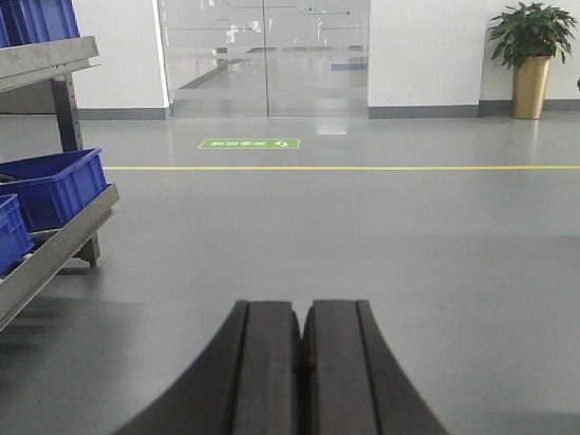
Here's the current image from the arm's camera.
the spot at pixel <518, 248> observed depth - 2.22 m.
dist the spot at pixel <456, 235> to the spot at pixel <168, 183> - 1.70 m.
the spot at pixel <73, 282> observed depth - 2.05 m.
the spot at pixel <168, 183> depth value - 3.14 m.
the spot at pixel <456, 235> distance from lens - 2.36 m.
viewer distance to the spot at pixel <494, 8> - 4.54 m.
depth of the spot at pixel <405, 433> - 0.08 m.
